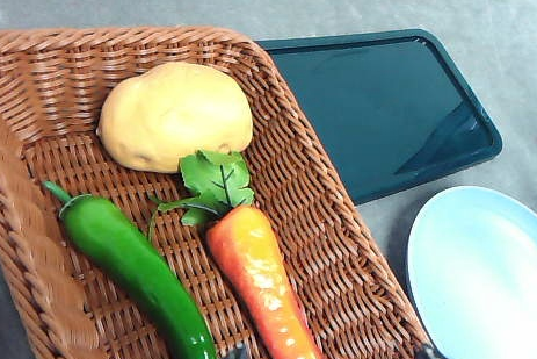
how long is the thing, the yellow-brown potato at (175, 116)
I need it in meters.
0.090 m.

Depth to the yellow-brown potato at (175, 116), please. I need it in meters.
0.303 m from the camera.

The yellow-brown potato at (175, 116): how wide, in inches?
2.2 in

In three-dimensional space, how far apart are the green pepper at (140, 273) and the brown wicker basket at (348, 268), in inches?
Looks like 4.9 in.

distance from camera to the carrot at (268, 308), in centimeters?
The carrot at (268, 308) sits about 30.7 cm away.

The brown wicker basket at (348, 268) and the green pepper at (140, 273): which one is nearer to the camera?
Closer: the green pepper

